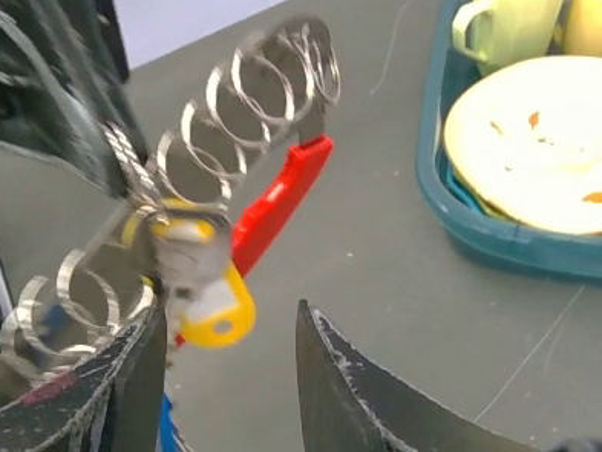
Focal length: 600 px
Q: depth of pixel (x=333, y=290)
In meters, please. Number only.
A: 0.513
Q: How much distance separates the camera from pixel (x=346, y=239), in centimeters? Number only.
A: 54.6
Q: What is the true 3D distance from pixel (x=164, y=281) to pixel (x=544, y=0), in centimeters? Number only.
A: 53.6
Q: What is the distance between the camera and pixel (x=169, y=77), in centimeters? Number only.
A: 73.5
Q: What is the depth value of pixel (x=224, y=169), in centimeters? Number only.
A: 14.7
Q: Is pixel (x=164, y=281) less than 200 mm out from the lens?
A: Yep.
